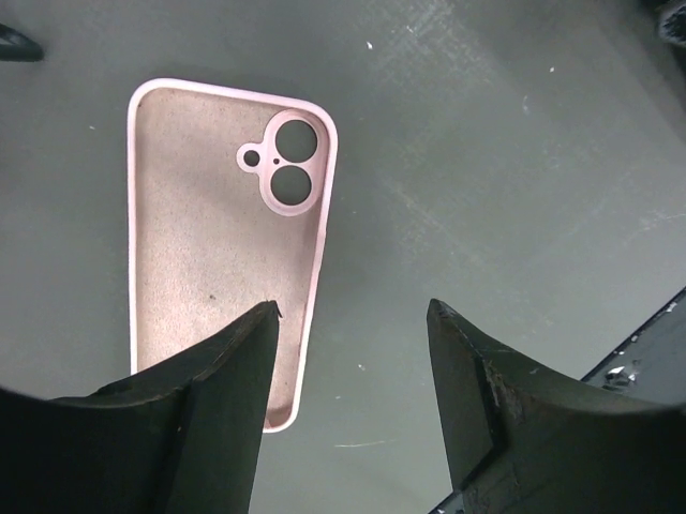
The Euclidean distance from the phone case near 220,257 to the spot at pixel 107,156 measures 0.058 m.
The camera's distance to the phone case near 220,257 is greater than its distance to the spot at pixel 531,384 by 0.103 m.
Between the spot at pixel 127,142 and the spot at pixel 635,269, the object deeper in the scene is the spot at pixel 635,269.
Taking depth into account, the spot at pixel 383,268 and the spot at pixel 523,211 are 0.067 m apart.
